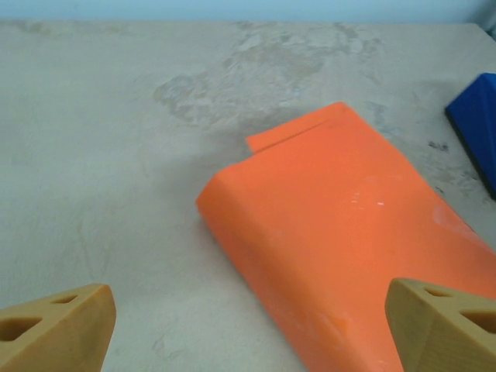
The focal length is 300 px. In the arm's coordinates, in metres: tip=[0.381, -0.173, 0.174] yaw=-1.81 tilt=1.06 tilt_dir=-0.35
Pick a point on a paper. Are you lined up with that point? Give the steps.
Paper: pixel (294, 129)
Going straight down, the gripper lands at: (204, 347)
Error right in the picture ≈ 0.058 m
Error up in the picture ≈ 0.159 m
Picture right, in the arm's axes = (cos(yaw), sin(yaw)) = (cos(-1.81), sin(-1.81)) = (-0.237, -0.972)
Picture up, in the arm's axes = (-sin(yaw), cos(yaw)) = (0.972, -0.237)
Move = error right × picture right + error up × picture up = 0.058 × (-0.237, -0.972) + 0.159 × (0.972, -0.237) = (0.141, -0.094) m
New position = tip + move = (0.381, -0.173) + (0.141, -0.094) = (0.522, -0.267) m
Distance to move = √(0.141² + (-0.094)²) = 0.169 m
Lined up (within 0.02 m)? 0.169 ≥ 0.02, so no
